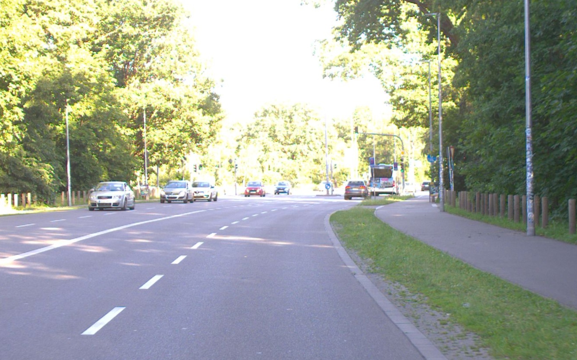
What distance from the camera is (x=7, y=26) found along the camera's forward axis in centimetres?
6049

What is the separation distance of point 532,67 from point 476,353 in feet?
105

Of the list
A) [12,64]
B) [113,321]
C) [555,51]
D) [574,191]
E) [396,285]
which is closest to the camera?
[113,321]

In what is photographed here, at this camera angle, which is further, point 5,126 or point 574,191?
point 5,126

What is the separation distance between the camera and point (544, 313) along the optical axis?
16.8 metres

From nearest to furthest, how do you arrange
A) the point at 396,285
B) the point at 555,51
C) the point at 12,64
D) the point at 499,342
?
the point at 499,342, the point at 396,285, the point at 555,51, the point at 12,64

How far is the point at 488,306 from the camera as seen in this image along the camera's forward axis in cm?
1749

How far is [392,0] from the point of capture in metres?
67.1

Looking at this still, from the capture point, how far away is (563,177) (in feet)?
130

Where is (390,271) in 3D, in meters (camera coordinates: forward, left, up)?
(25.90, -1.77, -1.58)

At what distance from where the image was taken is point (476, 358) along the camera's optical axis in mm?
13093

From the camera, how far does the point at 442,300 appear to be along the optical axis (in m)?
19.2

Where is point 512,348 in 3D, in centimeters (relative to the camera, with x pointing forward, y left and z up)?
(1333, -200, -150)

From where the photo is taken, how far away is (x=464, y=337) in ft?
48.9

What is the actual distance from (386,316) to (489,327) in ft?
7.29

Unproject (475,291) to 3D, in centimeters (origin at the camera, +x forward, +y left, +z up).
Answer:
(2013, -252, -150)

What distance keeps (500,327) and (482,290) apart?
482 centimetres

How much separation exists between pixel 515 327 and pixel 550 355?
263 centimetres

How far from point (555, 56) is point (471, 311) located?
26.6 meters

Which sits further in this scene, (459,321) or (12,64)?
(12,64)

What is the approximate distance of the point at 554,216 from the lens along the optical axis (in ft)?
125

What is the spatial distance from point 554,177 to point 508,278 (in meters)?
15.3

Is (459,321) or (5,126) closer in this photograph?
(459,321)
